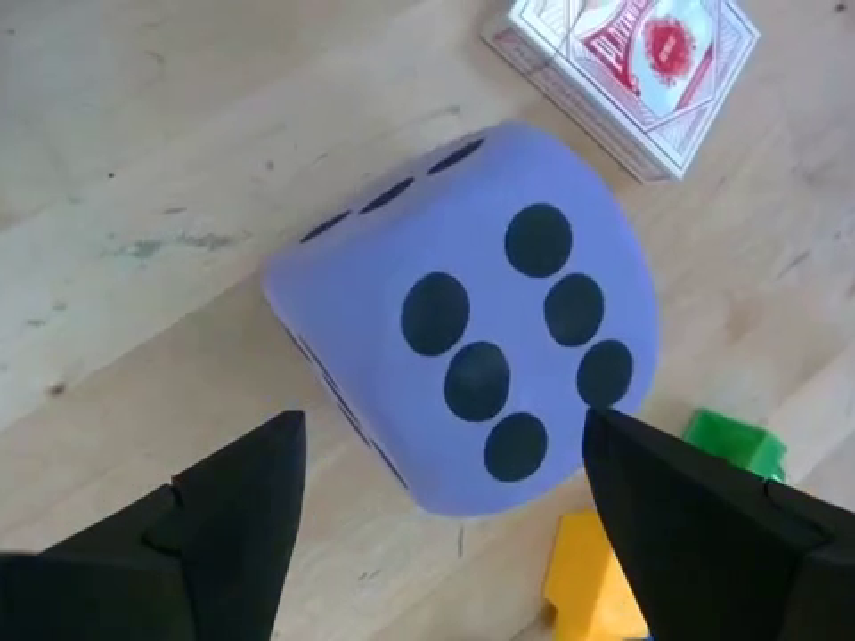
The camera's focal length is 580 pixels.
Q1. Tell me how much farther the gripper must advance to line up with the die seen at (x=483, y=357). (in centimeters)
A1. 1.9 cm

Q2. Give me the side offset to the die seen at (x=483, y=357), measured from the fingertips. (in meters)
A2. Right 0.010 m

